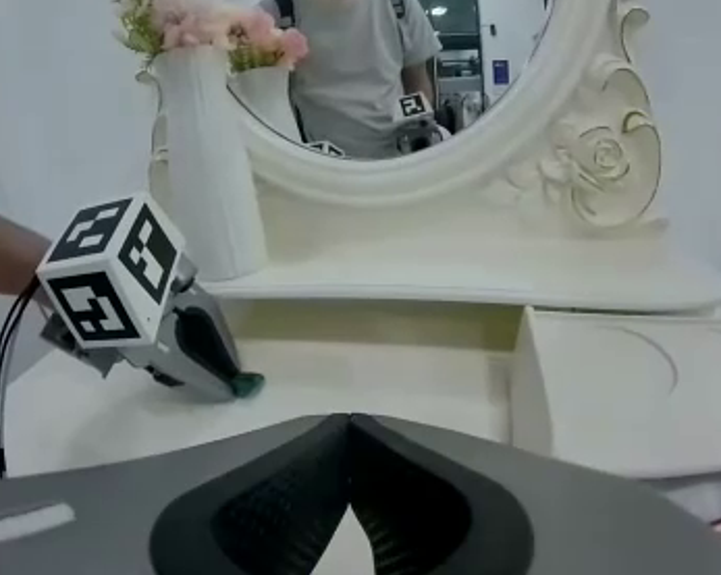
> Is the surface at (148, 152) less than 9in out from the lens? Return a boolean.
false
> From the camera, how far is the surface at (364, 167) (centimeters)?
Maybe 34cm.
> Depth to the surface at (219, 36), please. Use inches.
Approximately 9in.
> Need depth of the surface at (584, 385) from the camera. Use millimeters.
Maybe 173mm.
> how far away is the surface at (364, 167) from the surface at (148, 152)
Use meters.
About 0.34m.
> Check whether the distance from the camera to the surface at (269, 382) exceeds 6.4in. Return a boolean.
true
